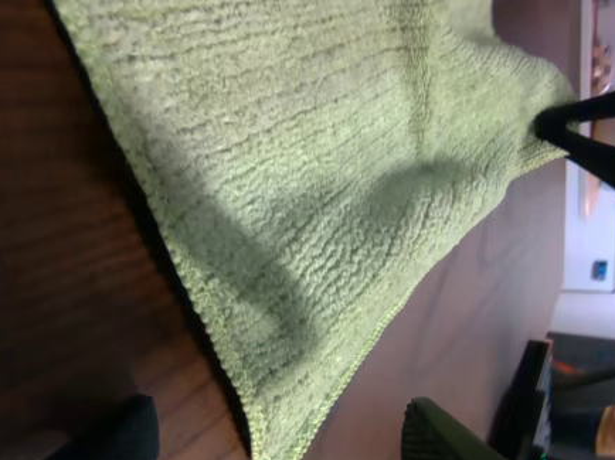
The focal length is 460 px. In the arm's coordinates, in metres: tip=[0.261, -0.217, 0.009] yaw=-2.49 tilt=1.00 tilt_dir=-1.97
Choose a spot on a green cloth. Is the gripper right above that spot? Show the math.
Green cloth: pixel (319, 118)
Spot straight below the gripper: (192, 395)
Error right in the picture: about 0.041 m
Error up in the picture: about 0.074 m
Picture right, in the arm's axes = (cos(yaw), sin(yaw)) = (cos(-2.49), sin(-2.49)) = (-0.795, -0.606)
Picture up, in the arm's axes = (-sin(yaw), cos(yaw)) = (0.606, -0.795)
Move = error right * picture right + error up * picture up = 0.041 * (-0.795, -0.606) + 0.074 * (0.606, -0.795) = (0.012, -0.084) m
Target = tip + move = (0.261, -0.217) + (0.012, -0.084) = (0.273, -0.301) m
Length of the move = sqrt(0.012^2 + (-0.084)^2) = 0.085 m
Lined up (within 0.02 m)? 0.085 >= 0.02, so no
